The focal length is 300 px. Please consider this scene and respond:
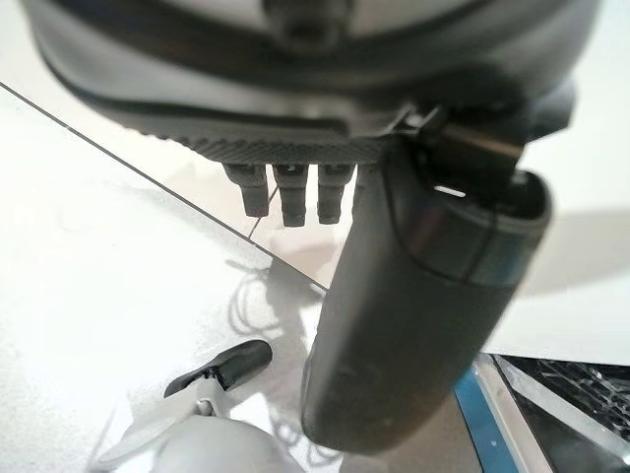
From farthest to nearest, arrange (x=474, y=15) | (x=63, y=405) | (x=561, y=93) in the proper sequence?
(x=63, y=405) > (x=561, y=93) > (x=474, y=15)

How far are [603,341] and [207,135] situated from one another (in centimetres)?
46.8

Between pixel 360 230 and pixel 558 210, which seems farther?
pixel 558 210

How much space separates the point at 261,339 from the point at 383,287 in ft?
1.941

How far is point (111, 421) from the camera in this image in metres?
0.526

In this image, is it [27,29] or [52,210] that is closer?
[27,29]

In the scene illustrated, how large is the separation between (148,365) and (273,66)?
0.665 meters

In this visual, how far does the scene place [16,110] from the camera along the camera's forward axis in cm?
56.3

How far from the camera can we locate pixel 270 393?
0.636 m

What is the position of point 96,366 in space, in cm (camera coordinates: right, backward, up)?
(-41.4, -53.7, -20.6)

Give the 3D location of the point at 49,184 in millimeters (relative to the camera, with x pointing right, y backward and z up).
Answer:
(-540, -577, 128)

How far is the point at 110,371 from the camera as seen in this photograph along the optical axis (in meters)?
0.542

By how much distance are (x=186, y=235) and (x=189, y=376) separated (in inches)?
11.68

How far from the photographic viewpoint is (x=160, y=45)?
43mm

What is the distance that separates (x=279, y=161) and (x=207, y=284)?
627mm

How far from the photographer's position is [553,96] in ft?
0.201

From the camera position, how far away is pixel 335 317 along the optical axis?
0.070m

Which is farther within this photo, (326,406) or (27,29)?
(27,29)

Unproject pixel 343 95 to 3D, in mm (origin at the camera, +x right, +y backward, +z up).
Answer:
(3, -52, 27)

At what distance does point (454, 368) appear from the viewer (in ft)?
0.201

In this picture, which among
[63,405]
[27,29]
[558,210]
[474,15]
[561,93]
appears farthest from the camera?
[63,405]

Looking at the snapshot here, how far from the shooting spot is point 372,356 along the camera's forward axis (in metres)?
0.063

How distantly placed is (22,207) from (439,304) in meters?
0.773
